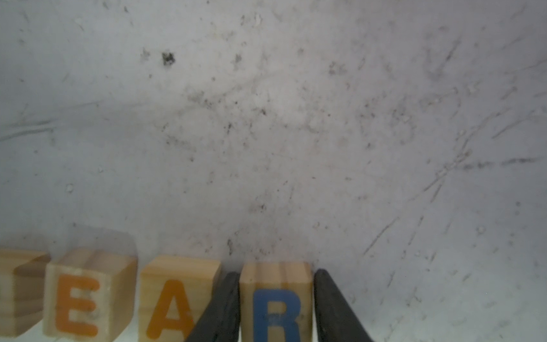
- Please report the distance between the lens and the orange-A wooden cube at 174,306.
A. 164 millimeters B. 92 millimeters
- B
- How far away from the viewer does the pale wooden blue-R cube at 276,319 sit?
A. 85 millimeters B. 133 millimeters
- A
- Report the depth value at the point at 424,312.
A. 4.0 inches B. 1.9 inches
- A
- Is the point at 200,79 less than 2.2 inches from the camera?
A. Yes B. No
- B
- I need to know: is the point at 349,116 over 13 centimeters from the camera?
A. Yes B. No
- B
